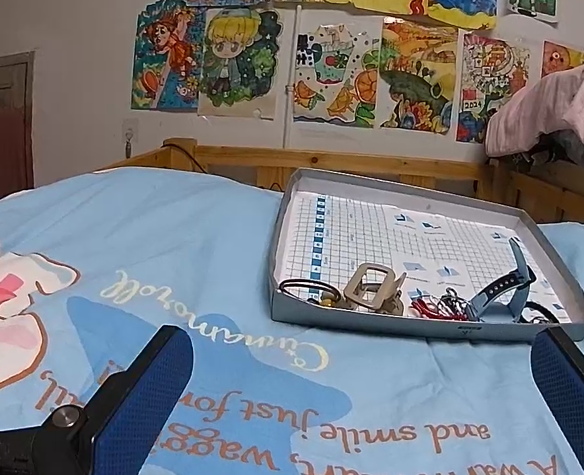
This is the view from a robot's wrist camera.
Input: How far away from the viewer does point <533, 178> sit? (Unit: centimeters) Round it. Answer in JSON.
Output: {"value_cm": 102}
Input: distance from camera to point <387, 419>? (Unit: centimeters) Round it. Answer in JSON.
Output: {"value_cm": 26}
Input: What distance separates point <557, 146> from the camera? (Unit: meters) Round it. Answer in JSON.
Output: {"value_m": 0.91}
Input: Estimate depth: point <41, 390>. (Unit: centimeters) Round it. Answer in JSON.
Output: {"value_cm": 19}
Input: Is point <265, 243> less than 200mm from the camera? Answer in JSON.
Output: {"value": false}
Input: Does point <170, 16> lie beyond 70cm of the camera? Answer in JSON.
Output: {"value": true}
